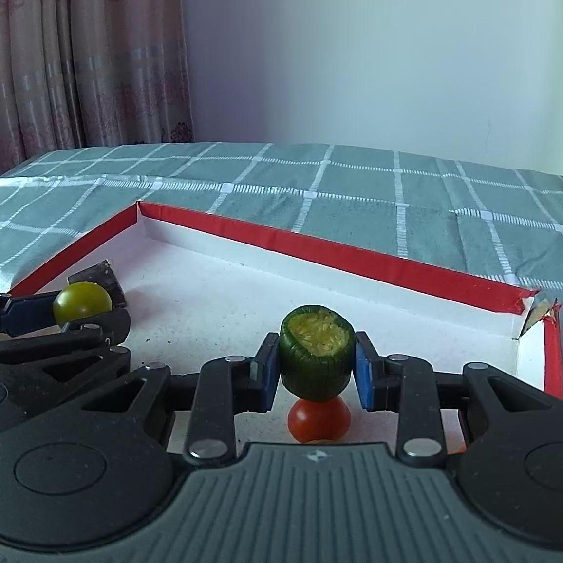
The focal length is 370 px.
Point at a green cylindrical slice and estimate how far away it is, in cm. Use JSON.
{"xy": [315, 337], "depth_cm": 13.1}
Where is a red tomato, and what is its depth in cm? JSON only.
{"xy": [313, 421], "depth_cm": 13.2}
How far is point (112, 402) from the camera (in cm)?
7.0
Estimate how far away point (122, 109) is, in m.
0.990
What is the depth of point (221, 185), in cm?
38.5
